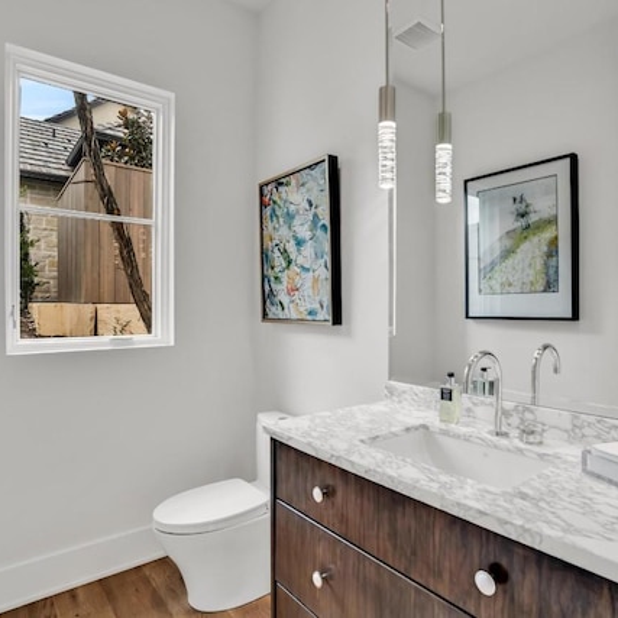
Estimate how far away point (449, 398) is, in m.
1.542
